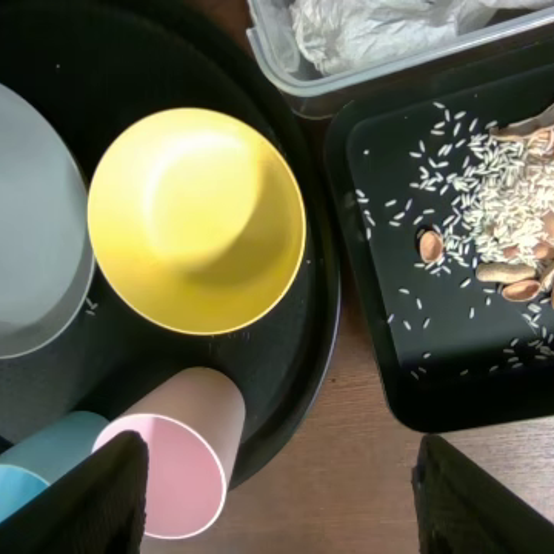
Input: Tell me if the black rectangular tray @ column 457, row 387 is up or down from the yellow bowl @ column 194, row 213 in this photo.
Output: down
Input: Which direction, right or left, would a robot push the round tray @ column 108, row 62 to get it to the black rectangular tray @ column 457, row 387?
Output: right
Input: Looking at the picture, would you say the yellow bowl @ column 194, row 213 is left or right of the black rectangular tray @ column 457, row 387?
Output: left
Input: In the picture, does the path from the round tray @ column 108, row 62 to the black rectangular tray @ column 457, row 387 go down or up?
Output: down
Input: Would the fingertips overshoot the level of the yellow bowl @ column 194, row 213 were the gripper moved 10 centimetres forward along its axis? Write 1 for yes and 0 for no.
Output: 0
